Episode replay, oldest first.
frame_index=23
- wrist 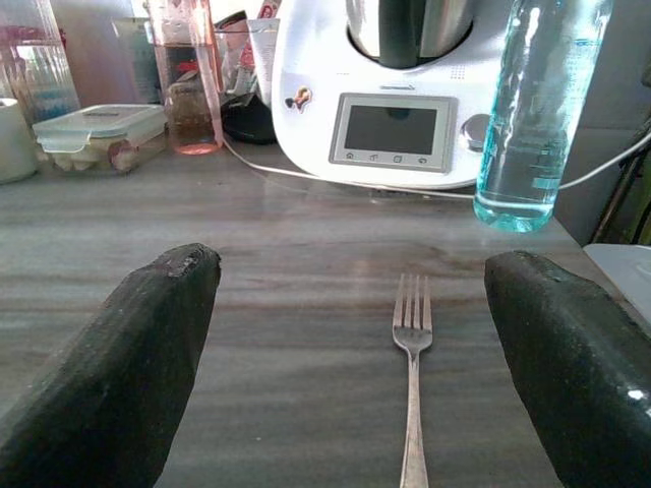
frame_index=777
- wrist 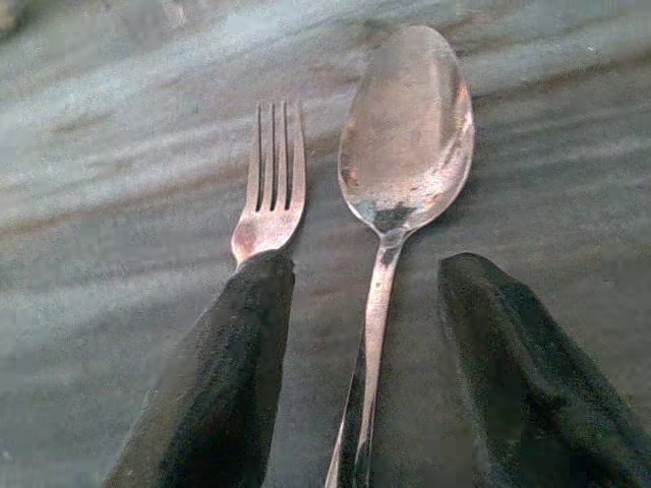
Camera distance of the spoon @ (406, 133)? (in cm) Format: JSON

{"value_cm": 12.4}

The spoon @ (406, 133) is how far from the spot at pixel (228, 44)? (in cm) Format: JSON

{"value_cm": 10.2}

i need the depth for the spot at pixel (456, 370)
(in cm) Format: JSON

{"value_cm": 9.4}

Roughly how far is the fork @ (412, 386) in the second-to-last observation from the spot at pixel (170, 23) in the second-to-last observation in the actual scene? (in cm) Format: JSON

{"value_cm": 50.8}

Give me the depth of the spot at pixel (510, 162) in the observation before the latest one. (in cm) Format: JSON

{"value_cm": 33.9}

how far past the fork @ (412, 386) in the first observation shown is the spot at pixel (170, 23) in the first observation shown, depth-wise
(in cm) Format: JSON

{"value_cm": 30.0}

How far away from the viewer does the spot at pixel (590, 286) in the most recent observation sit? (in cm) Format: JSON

{"value_cm": 8.2}

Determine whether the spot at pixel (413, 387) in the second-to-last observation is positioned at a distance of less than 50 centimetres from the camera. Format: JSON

{"value": true}

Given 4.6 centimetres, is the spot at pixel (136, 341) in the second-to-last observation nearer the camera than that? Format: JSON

{"value": false}

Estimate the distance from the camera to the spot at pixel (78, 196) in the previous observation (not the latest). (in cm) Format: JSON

{"value_cm": 43.6}

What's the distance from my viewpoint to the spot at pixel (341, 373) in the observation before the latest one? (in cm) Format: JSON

{"value_cm": 21.5}

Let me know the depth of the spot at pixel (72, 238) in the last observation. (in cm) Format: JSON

{"value_cm": 14.7}

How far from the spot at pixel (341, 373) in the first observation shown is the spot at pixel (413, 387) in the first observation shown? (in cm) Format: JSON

{"value_cm": 3.8}

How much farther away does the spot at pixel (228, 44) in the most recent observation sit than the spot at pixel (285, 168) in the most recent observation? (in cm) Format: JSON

{"value_cm": 5.1}

